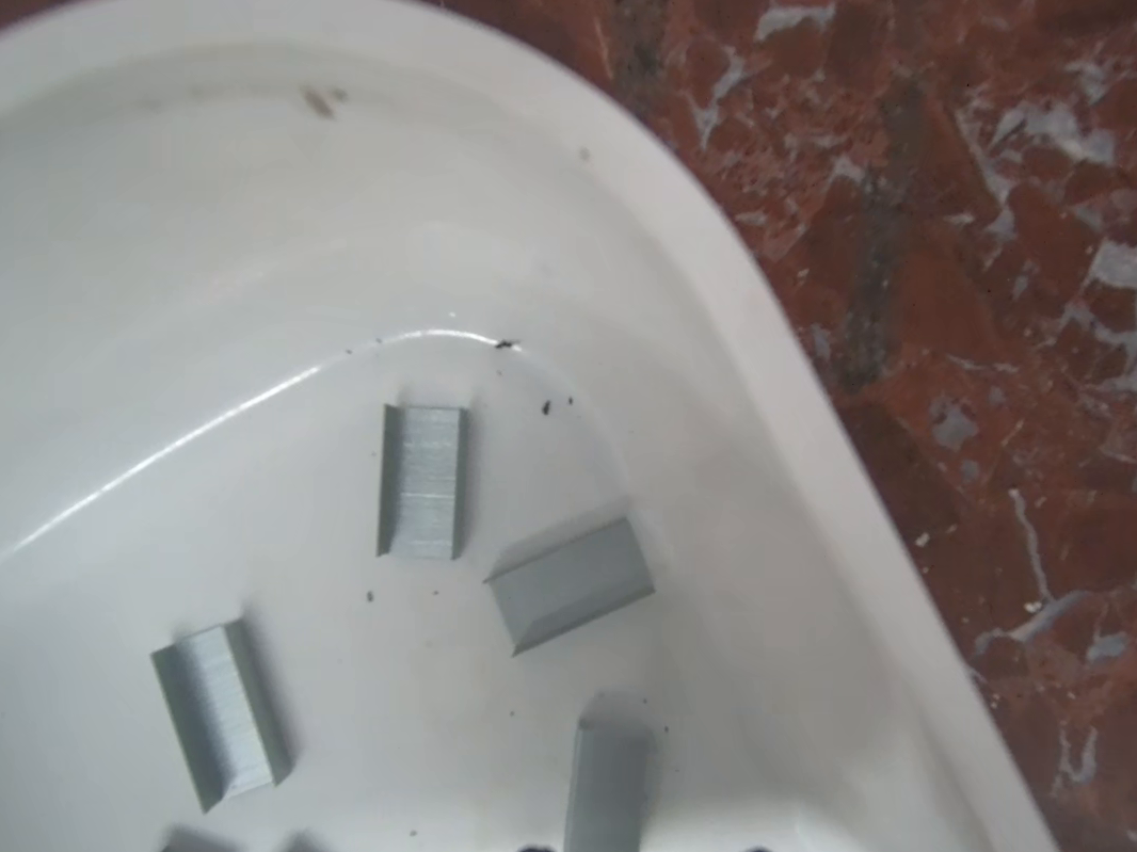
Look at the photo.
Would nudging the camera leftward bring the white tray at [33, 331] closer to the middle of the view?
yes
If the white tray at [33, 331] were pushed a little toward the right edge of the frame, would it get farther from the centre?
no
